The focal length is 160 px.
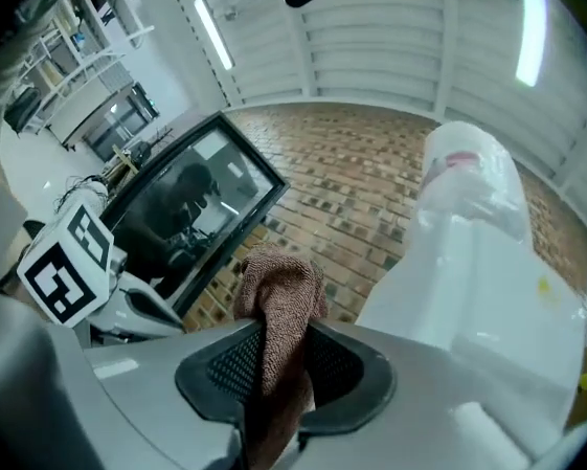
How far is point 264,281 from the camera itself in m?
0.102

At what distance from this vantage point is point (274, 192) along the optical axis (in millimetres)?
558

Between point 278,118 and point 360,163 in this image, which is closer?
point 360,163

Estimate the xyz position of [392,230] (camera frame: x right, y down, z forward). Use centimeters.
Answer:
(39.0, -1.8, 56.8)

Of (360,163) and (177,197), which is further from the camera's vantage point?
(360,163)

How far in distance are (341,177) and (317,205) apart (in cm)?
23.3

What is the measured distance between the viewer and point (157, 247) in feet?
1.230

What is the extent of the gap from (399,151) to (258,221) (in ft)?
3.210

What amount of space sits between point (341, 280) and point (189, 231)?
51.0 centimetres

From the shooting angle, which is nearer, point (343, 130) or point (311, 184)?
point (311, 184)

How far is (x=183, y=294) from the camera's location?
1.317 feet

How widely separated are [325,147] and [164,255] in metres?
1.077

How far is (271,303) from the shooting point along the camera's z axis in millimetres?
94

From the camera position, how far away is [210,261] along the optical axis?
45.1cm

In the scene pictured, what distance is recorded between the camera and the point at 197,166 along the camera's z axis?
43.5 centimetres

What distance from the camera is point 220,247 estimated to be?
46.7 centimetres

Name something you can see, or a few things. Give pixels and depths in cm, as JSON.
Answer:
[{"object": "cloth", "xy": [283, 285], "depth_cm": 10.1}]

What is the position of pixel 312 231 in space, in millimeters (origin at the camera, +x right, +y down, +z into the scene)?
(77, -13, 640)
